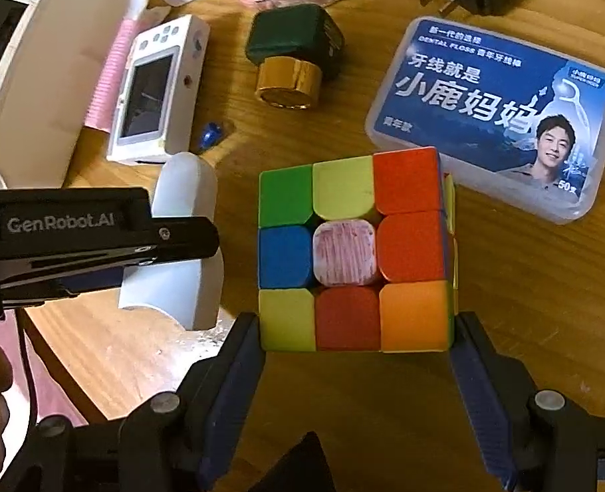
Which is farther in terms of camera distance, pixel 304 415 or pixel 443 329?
pixel 304 415

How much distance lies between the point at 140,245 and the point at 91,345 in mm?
194

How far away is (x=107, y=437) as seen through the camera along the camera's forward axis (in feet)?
0.243

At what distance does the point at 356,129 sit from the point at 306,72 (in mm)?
36

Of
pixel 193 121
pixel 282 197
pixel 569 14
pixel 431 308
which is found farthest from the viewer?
pixel 193 121

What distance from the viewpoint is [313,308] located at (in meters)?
0.111

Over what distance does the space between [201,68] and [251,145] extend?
0.072 metres

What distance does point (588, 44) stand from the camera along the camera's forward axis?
0.136m

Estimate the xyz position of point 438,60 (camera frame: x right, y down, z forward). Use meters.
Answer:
(0.049, -0.069, 0.136)

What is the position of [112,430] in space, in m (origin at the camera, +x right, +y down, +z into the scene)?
(-0.042, 0.040, 0.076)

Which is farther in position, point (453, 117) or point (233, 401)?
point (453, 117)

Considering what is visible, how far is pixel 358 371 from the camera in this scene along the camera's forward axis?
0.179 meters

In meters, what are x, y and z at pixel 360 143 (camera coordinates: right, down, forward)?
(0.026, -0.047, 0.184)

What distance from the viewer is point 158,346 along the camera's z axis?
0.236m

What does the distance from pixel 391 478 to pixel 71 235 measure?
166 mm

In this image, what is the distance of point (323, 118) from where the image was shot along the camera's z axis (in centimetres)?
19.4

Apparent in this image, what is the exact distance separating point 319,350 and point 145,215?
2.65 inches

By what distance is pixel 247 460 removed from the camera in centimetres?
20.4

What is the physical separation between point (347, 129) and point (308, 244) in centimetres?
9.4

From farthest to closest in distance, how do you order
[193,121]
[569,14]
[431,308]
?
[193,121] > [569,14] > [431,308]

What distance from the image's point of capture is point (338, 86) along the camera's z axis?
19.1 cm

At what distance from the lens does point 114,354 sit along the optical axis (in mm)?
256

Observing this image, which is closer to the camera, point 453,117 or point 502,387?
point 502,387
